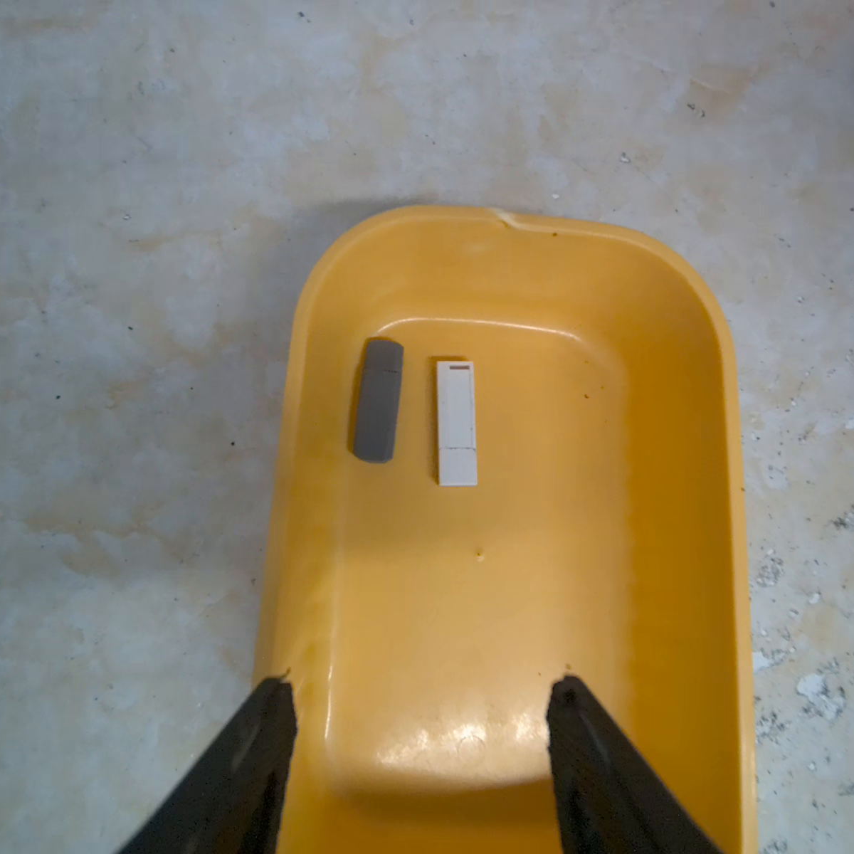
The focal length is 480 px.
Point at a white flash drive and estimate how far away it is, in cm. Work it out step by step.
Pixel: (457, 449)
Edge pixels: (456, 361), (457, 485)
Apparent size = sqrt((457 - 456)**2 + (485 - 361)**2) = 124 px
Physical size ~ 5.6 cm
Distance = focal length * physical size / apparent size = 480 * 5.6 / 124 = 21.7 cm
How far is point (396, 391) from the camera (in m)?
0.23
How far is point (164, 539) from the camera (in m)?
0.22
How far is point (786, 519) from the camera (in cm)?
23.7
